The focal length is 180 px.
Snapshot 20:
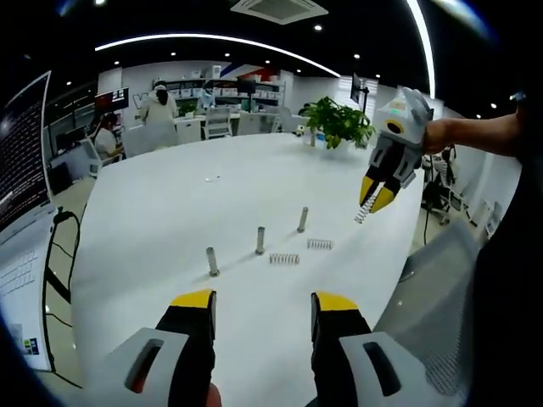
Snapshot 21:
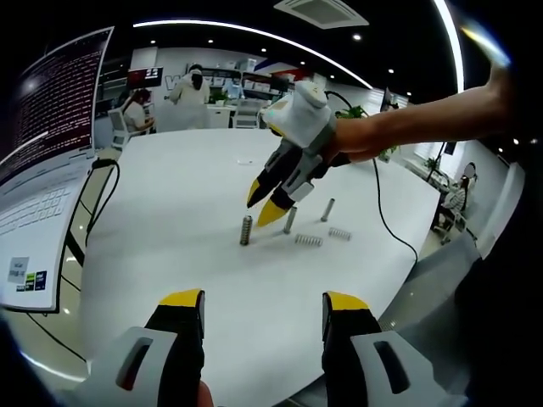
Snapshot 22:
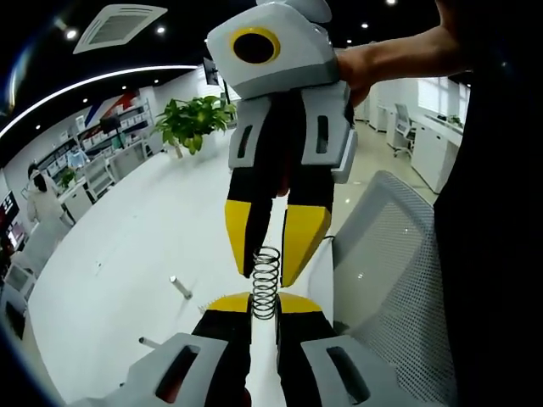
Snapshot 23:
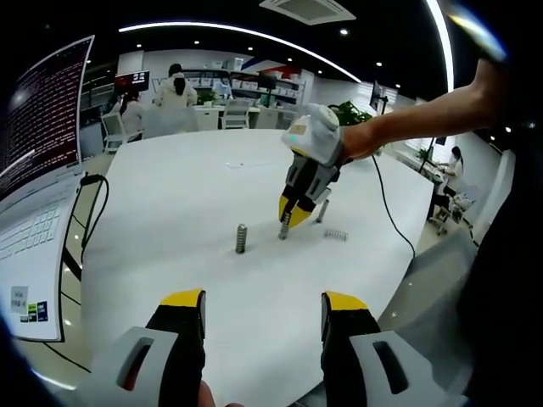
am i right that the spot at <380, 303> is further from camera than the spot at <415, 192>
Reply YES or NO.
NO.

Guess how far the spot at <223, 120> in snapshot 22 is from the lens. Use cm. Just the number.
73.7

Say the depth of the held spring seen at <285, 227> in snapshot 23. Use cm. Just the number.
33.0

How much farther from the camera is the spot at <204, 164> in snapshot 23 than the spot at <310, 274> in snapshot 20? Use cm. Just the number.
29.2

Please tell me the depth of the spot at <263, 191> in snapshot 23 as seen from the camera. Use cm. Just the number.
48.5

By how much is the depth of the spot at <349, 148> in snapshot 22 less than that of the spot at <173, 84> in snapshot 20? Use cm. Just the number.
375.1

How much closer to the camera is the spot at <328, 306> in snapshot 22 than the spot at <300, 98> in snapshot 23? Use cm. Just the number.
571.1

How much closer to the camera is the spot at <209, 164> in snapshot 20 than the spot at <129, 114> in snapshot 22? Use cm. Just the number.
332.4

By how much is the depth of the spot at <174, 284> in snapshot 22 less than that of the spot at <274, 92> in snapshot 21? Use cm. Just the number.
468.8

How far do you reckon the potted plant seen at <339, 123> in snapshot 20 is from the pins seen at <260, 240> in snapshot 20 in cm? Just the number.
76.1

